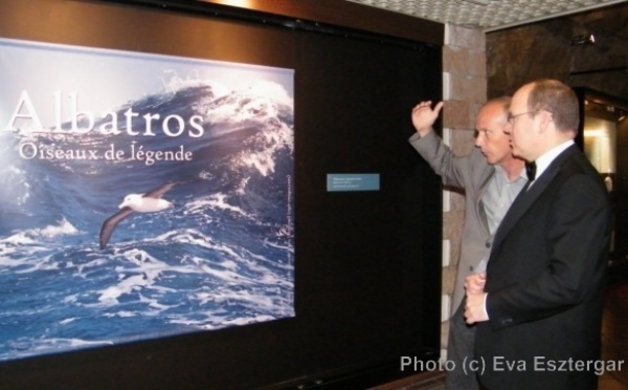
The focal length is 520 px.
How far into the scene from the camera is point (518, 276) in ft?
6.19

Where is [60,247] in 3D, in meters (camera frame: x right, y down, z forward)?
(-1.11, 0.23, 2.25)

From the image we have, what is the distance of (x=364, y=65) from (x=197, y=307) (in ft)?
5.78

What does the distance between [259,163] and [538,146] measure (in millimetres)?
1409

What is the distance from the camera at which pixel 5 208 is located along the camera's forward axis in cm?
213

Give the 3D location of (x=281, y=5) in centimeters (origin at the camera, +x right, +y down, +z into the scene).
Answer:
(-17, -99, 271)

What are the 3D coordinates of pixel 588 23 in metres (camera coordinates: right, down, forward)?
(3.88, -2.42, 7.29)

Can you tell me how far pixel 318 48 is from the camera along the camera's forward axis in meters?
3.03

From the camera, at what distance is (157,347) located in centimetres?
258

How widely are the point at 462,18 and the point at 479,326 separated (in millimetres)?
2183

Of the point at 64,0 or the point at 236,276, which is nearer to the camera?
the point at 64,0

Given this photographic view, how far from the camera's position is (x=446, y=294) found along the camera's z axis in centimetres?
350

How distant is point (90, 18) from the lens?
2334 mm

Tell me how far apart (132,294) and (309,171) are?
116cm

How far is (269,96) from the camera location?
2.79m

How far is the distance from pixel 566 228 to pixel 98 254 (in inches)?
76.2

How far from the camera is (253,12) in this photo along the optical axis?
8.75ft

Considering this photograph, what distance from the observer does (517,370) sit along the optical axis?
1920mm

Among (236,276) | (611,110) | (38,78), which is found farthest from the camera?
(611,110)

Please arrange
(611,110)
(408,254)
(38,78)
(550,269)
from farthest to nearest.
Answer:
(611,110)
(408,254)
(38,78)
(550,269)

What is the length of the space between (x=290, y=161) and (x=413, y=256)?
1.18 meters

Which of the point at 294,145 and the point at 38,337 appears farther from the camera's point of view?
the point at 294,145

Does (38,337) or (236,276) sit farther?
(236,276)
